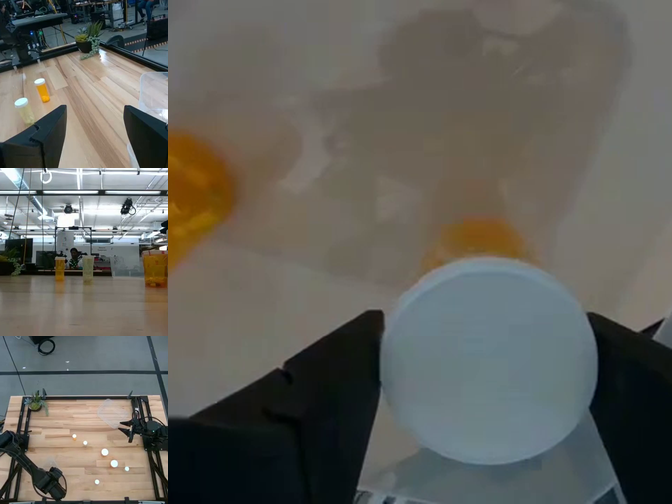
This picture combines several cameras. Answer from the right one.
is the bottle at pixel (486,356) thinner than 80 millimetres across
Yes
